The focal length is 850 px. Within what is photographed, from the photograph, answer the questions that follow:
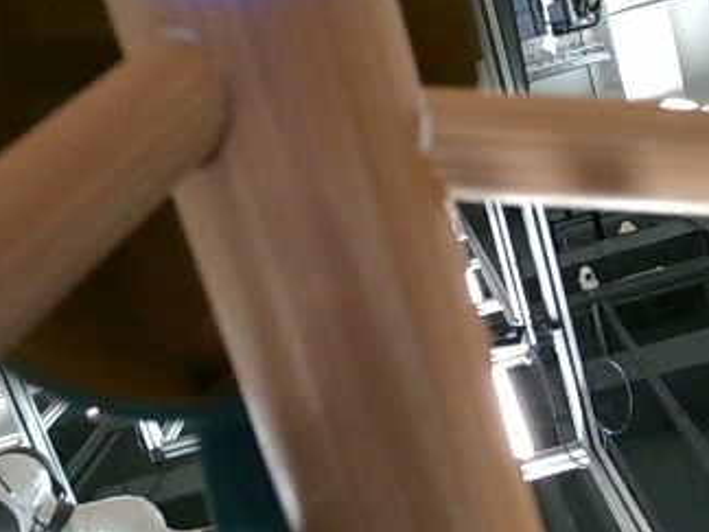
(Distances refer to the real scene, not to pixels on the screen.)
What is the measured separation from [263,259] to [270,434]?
0.018m

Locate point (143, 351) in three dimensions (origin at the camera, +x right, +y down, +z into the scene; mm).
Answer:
(-22, 9, 88)

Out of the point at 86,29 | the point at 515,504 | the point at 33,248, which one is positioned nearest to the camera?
the point at 33,248

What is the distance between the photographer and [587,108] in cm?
7.3

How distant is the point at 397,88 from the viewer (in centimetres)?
6.8

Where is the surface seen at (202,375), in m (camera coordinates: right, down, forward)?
(-0.016, 0.011, 0.090)

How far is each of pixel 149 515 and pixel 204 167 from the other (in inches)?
45.28

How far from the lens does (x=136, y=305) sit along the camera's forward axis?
0.087 metres

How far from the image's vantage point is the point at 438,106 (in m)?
0.072

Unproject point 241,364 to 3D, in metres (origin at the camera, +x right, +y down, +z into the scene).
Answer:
(-0.010, 0.009, 0.074)

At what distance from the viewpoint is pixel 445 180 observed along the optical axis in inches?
2.84

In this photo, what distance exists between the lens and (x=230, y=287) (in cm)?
7.0

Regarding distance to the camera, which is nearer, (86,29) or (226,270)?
(226,270)

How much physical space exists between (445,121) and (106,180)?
28mm

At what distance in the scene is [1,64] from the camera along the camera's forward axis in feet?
0.331

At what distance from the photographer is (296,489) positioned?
7.7 cm

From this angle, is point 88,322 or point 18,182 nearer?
point 18,182

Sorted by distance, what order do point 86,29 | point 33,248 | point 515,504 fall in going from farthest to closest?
point 86,29
point 515,504
point 33,248

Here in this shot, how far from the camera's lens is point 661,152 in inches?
2.82

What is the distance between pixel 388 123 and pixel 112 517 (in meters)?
1.173

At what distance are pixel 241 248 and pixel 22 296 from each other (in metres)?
0.019
